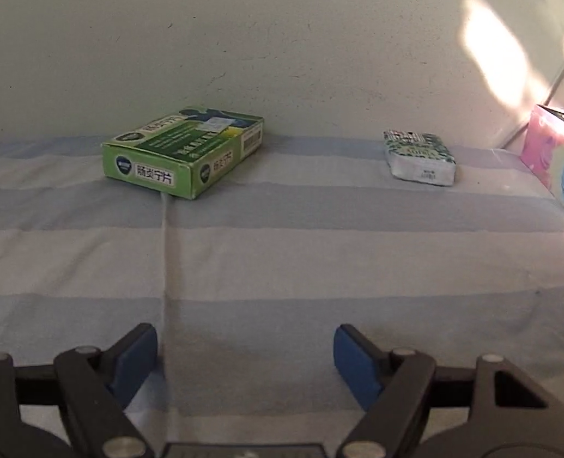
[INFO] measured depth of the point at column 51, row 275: 0.187 m
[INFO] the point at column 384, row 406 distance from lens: 0.075 m
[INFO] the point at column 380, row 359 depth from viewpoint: 0.108 m
